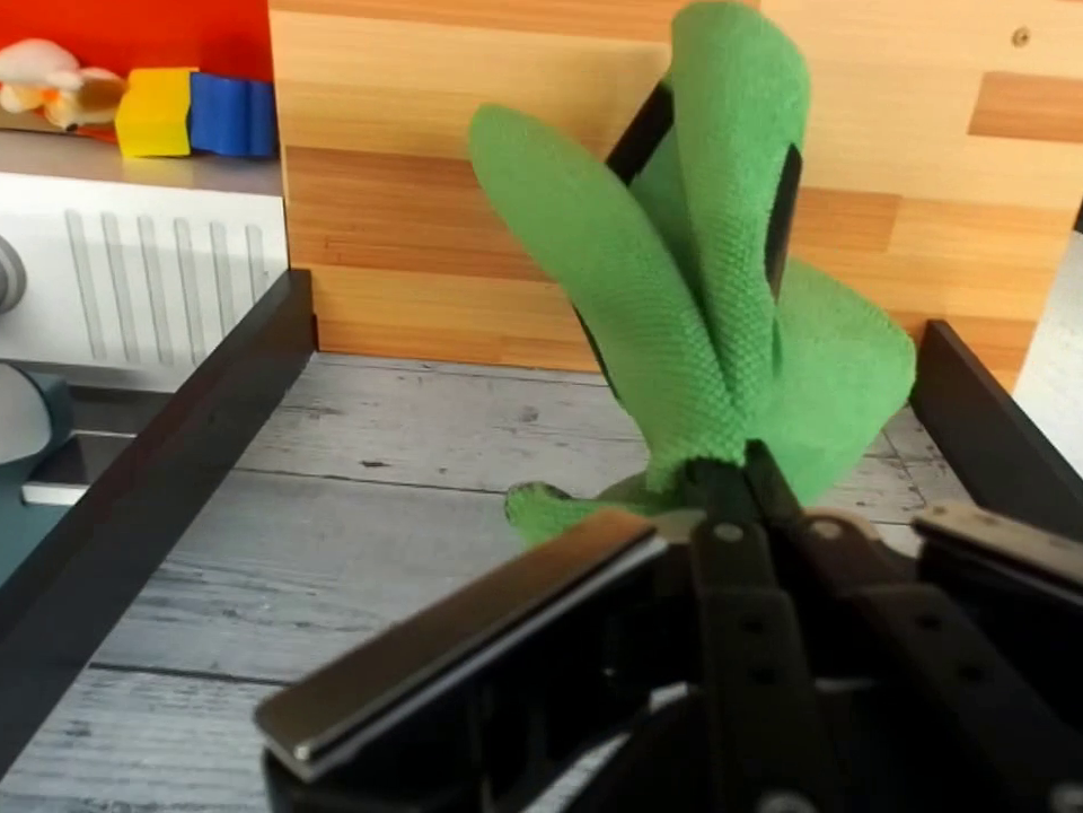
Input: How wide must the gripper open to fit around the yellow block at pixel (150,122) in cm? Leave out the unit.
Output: 3.8
